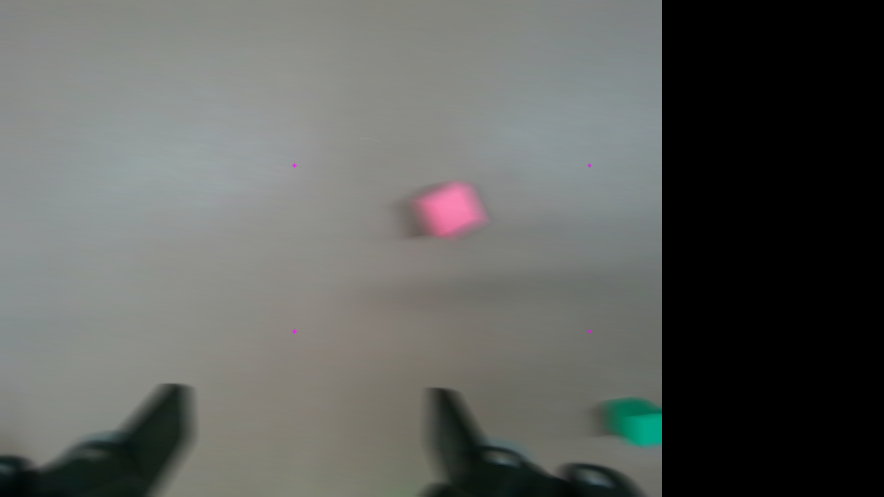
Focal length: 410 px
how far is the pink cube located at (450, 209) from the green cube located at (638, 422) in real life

About 17.5 in.

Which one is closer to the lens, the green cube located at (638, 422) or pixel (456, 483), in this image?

Pixel (456, 483).

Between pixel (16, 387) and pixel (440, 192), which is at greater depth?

Pixel (16, 387).

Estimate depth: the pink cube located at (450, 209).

About 22.2 in.

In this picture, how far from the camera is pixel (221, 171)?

About 24.4 in.

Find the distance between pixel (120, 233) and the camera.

About 25.0 in.

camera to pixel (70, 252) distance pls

About 25.2 in.

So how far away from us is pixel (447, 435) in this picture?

About 5.0 in.

